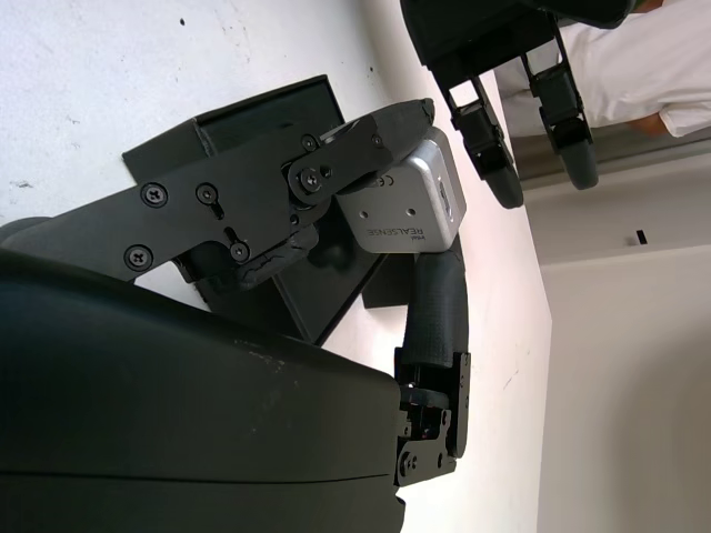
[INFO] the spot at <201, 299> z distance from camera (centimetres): 15.7
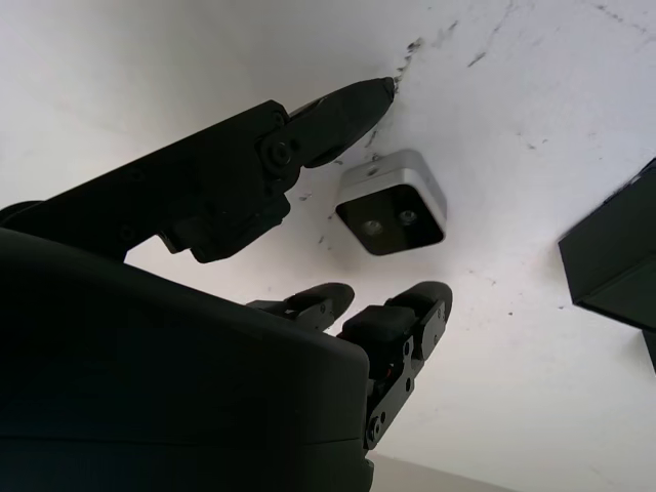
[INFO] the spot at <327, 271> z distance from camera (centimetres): 22.5
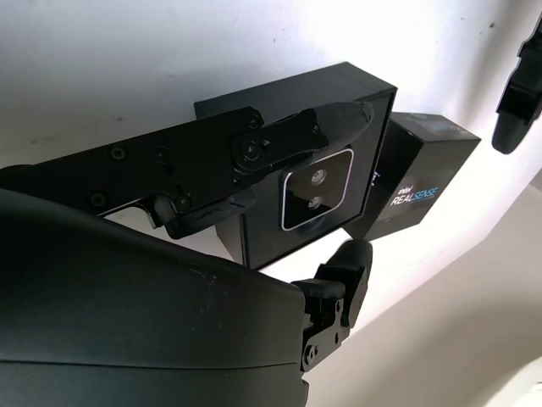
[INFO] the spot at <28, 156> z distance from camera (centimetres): 11.9
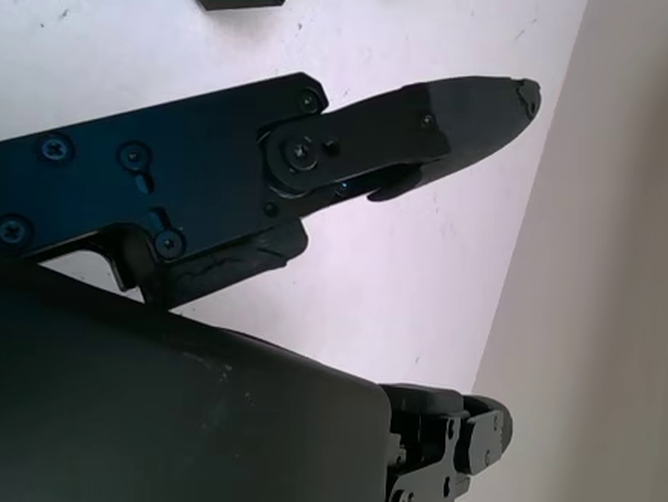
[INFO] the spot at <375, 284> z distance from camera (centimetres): 35.2
